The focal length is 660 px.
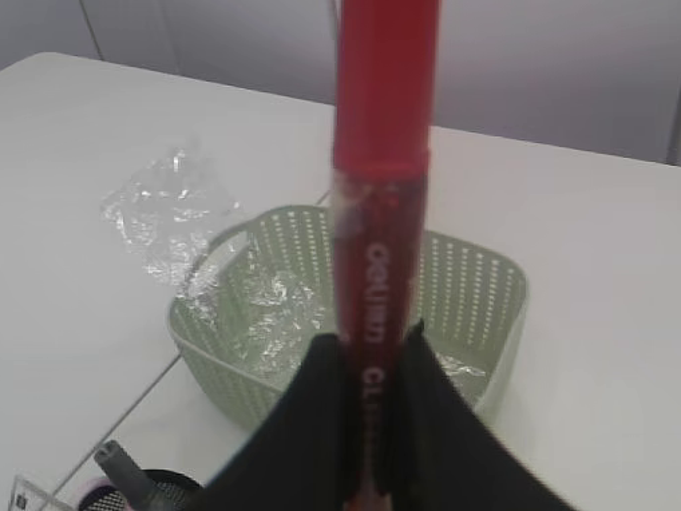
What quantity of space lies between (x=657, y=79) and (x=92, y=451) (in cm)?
60.7

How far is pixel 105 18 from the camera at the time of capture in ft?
3.410

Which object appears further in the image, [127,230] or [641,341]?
[641,341]

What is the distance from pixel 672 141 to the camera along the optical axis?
689mm

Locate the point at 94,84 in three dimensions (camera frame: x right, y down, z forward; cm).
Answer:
(-33.5, -23.3, 89.8)

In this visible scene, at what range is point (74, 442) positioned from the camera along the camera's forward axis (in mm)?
462

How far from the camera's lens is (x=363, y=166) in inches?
3.37

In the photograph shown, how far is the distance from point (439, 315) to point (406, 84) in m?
0.412

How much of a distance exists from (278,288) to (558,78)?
414mm

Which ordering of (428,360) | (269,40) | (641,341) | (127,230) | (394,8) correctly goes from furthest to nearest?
(269,40), (641,341), (127,230), (428,360), (394,8)

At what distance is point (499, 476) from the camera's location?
77 mm

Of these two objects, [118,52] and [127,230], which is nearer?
[127,230]

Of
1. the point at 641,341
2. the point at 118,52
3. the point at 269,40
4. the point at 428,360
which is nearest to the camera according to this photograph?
the point at 428,360

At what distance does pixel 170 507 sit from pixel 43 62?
2.804 ft

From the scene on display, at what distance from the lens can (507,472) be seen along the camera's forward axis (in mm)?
78

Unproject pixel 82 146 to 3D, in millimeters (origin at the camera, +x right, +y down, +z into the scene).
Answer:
(-300, -127, 772)

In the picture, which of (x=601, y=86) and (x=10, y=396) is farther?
(x=601, y=86)

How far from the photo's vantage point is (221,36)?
91.5 cm

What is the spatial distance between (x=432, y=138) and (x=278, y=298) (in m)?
0.322

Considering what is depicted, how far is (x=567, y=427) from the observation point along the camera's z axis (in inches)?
16.84

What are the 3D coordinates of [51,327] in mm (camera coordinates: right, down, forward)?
(-234, 57, 548)

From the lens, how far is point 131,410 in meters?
0.478

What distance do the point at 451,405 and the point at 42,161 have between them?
759mm
